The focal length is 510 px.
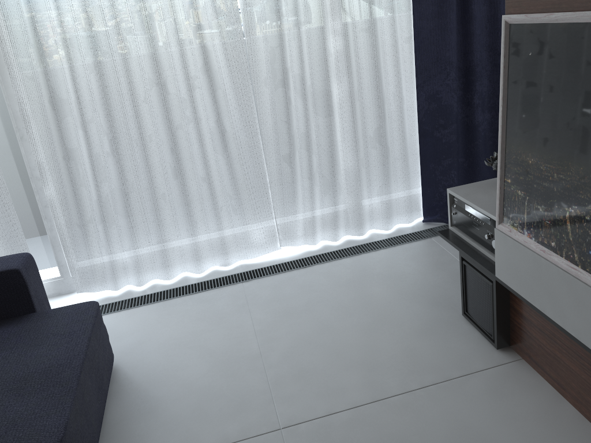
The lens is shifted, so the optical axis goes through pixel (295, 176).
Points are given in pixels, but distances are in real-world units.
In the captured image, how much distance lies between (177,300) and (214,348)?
0.51m

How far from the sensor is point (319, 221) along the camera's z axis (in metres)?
2.94

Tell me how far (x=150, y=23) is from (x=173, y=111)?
427 millimetres

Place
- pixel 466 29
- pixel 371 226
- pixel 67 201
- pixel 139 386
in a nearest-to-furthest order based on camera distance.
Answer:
1. pixel 139 386
2. pixel 67 201
3. pixel 466 29
4. pixel 371 226

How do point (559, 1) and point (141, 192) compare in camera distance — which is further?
point (141, 192)

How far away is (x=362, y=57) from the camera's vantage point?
8.99 ft

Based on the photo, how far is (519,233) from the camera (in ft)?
5.39

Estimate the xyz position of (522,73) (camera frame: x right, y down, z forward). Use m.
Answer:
(0.67, -0.30, 1.51)

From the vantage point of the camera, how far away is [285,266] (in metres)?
2.83

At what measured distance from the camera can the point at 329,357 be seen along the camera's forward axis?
6.59 feet

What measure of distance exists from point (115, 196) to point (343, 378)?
150 cm

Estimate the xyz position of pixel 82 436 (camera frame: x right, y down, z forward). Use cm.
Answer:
(-65, 80, 156)

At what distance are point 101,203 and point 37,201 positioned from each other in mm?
369

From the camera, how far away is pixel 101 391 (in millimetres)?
1857

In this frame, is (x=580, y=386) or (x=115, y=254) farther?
(x=115, y=254)

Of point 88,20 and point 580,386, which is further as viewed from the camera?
point 88,20

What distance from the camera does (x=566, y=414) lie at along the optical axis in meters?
1.59

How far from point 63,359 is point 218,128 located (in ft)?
4.27

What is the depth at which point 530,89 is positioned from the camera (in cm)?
149

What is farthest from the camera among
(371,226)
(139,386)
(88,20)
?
(371,226)

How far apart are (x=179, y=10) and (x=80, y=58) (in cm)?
53

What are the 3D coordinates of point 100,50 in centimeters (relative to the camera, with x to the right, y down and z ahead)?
(-92, -59, 240)

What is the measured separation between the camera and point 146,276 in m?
2.78
